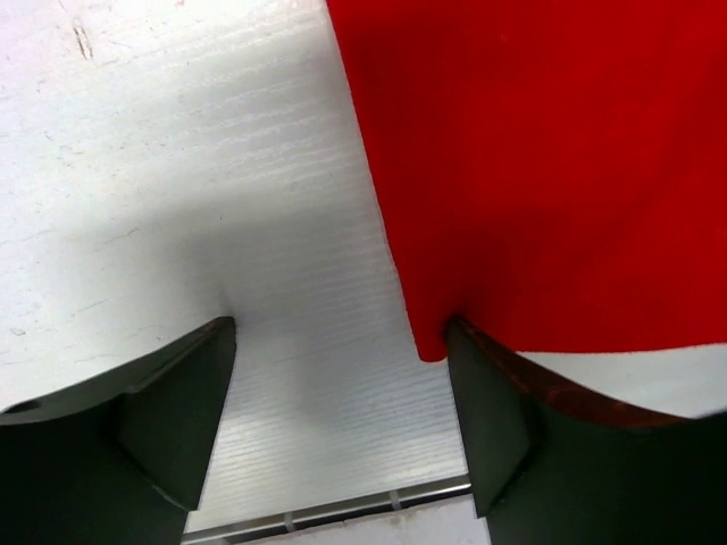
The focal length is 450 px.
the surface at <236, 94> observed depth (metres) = 0.111
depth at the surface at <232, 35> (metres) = 0.104
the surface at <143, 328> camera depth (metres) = 0.148
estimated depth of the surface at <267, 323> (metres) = 0.150
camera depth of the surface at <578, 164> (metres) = 0.122
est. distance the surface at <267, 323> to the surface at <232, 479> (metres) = 0.091
